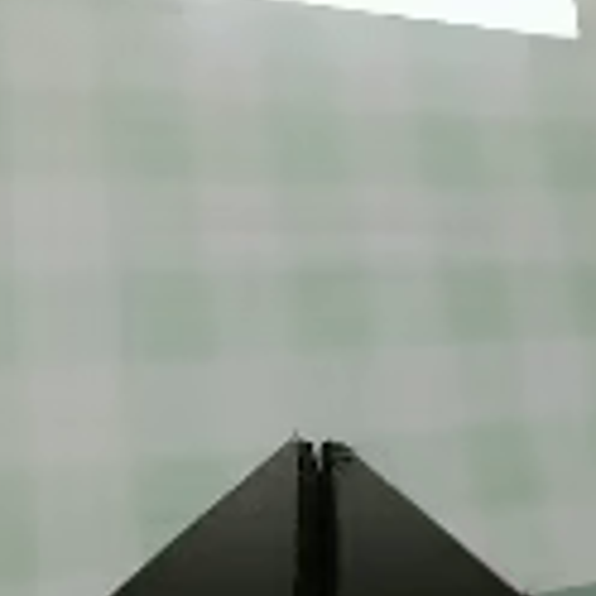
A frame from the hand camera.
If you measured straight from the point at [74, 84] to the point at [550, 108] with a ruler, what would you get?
It comes to 247 mm.

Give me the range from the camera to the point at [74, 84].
Depth: 477 mm.

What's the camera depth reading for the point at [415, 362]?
It's roughly 510 mm from the lens.

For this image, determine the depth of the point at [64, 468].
Its depth is about 433 mm.

